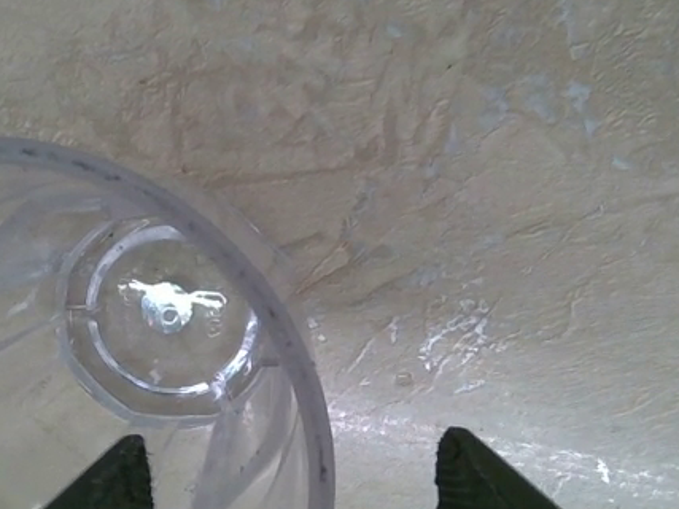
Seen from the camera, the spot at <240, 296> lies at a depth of 163 millimetres.
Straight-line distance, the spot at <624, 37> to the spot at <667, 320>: 71 millimetres.
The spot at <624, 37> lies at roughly 155 millimetres from the camera.
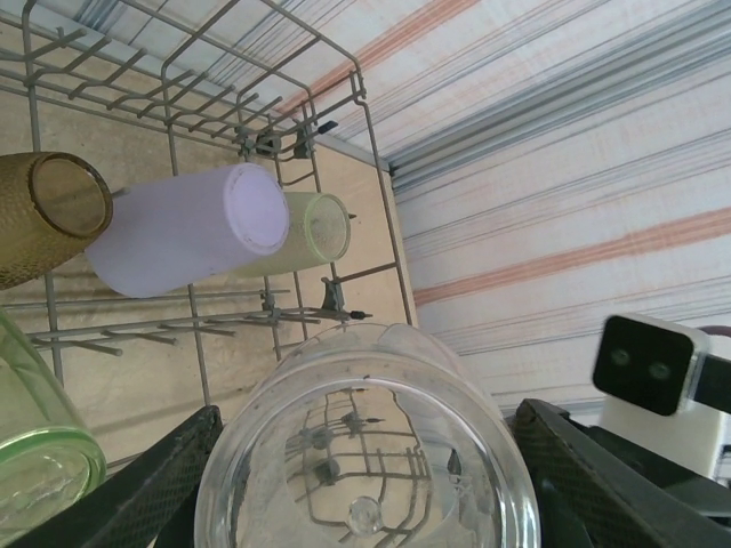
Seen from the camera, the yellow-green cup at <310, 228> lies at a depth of 353 millimetres.
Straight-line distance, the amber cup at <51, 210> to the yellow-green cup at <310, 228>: 173 millimetres.
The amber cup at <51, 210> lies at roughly 229 millimetres from the camera.
